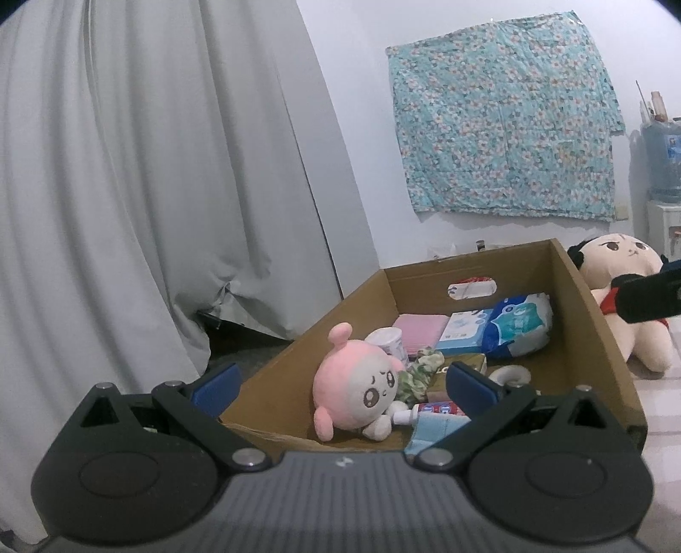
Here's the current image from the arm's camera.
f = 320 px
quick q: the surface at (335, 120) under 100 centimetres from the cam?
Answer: no
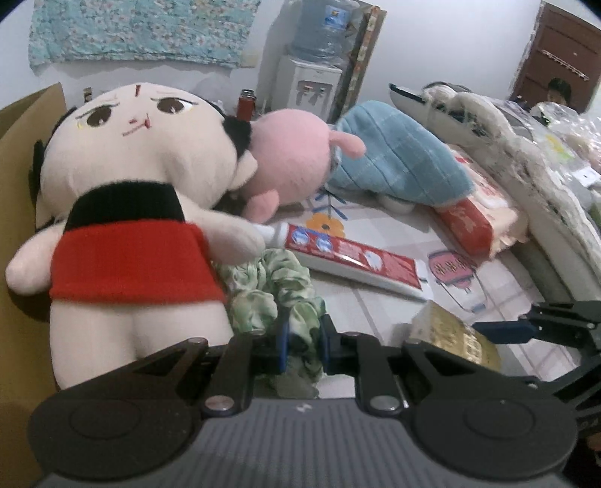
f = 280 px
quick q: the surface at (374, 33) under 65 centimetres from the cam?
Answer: no
